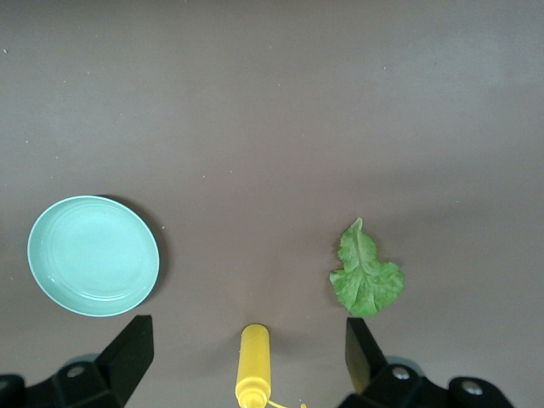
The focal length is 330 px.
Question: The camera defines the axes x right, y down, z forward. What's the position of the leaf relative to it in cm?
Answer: (16.0, 13.2, 55.1)

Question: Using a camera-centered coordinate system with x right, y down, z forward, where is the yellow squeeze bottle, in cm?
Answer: (-2.6, 23.8, 42.5)

